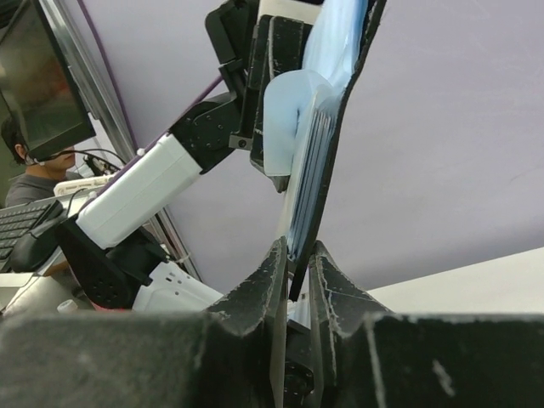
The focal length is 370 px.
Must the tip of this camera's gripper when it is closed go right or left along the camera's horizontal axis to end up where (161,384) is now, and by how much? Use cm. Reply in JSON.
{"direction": "left", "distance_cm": 2.0}

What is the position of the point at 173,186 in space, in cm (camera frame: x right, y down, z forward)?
(-10.5, -1.9, 40.6)

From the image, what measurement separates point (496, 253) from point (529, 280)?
125 mm

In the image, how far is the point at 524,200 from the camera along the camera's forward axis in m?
0.676

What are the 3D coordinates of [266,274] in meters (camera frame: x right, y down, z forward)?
(-0.001, 0.020, 0.106)

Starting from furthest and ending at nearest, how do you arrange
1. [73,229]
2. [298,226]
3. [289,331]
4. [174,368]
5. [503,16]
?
[503,16]
[289,331]
[73,229]
[298,226]
[174,368]

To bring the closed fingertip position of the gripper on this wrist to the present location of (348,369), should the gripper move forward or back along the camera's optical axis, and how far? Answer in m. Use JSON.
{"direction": "back", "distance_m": 0.100}

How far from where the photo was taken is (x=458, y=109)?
0.634 metres

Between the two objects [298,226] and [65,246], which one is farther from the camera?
[65,246]

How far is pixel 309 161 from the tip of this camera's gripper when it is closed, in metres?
0.035

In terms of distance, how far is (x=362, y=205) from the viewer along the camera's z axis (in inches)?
28.97

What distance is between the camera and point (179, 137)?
0.379 m

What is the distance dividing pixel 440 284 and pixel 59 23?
84.0cm

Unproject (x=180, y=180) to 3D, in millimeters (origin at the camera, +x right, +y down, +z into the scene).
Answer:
(-96, -25, 400)

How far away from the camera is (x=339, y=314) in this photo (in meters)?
0.074

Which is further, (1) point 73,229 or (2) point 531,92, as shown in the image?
(2) point 531,92

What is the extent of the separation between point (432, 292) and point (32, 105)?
0.805m

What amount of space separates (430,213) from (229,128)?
0.519m

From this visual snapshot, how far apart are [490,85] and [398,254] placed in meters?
0.370

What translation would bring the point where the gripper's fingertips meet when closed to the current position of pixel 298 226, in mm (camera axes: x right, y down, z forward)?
(0, -8, 2)

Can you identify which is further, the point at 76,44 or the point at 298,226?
the point at 76,44

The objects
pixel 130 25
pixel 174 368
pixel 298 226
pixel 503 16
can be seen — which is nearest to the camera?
pixel 174 368

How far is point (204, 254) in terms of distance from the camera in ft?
2.748

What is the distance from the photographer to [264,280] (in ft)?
0.327

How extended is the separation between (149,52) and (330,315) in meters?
0.720

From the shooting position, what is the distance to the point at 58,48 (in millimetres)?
562

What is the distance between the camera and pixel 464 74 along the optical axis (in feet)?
2.003
